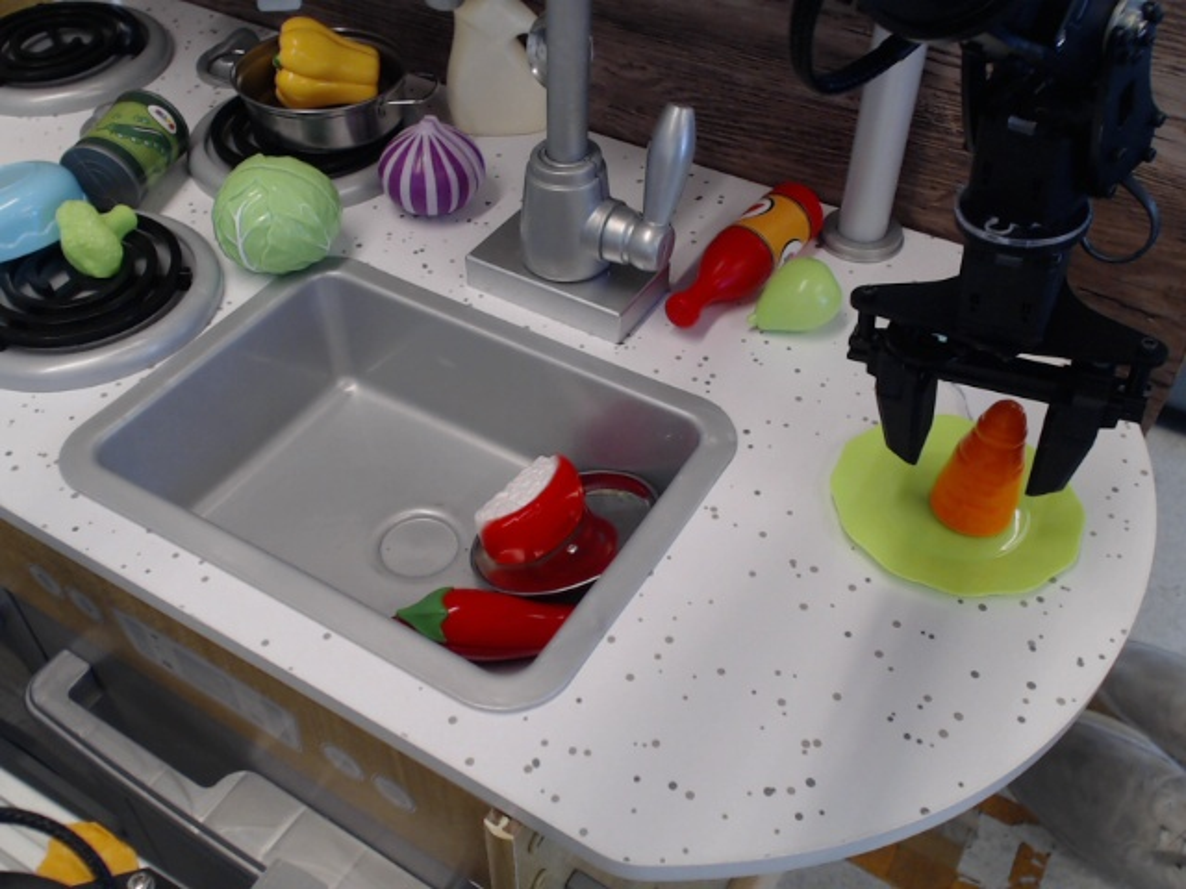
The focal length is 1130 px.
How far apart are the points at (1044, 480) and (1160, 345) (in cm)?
6.4
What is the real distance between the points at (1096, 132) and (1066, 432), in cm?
11.3
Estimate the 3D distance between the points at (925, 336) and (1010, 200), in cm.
7.7
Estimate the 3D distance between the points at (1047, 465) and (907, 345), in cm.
6.5
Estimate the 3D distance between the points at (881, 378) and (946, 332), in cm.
3.1
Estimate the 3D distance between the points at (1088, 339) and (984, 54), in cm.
10.2
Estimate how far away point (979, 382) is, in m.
0.398
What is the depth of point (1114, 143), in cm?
31.9
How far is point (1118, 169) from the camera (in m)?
0.331
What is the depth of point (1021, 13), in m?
0.271
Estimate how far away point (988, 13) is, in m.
0.246
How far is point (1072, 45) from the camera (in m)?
0.284
